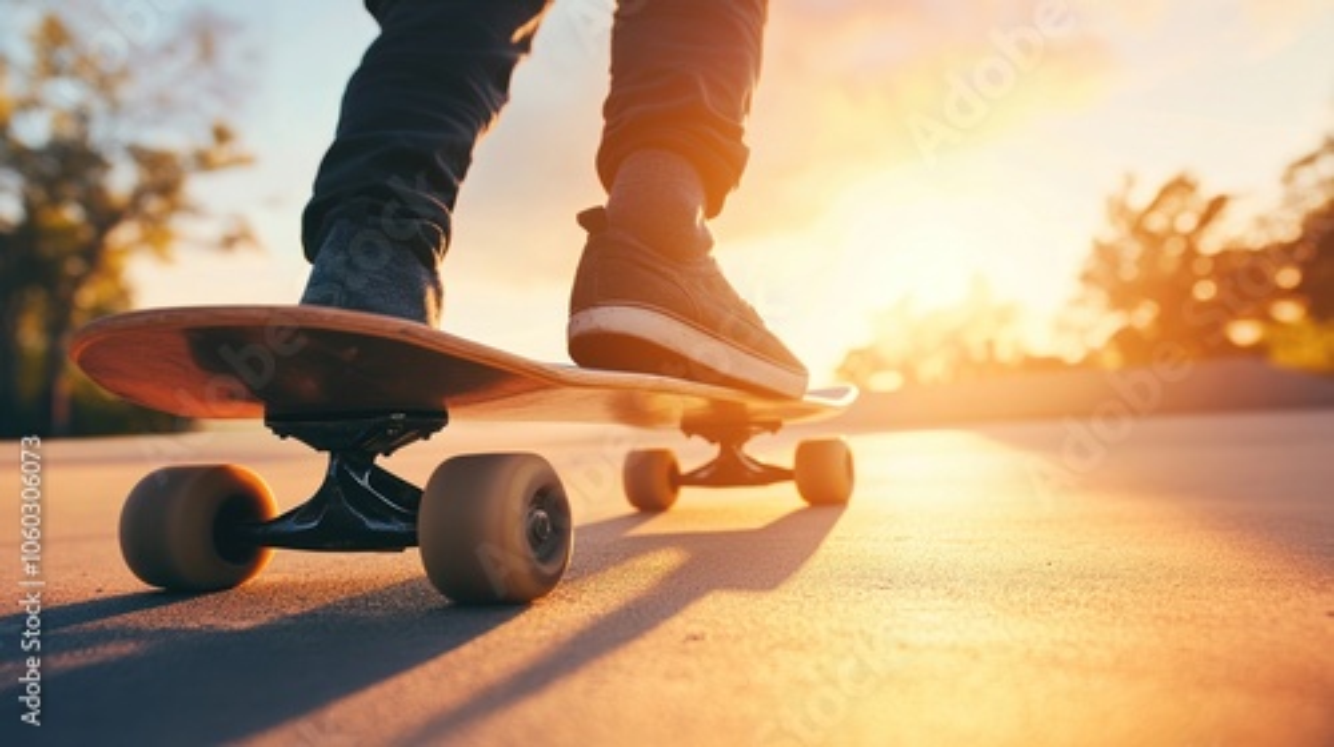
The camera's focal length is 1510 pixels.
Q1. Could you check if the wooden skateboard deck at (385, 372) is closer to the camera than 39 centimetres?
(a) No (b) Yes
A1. (a) No

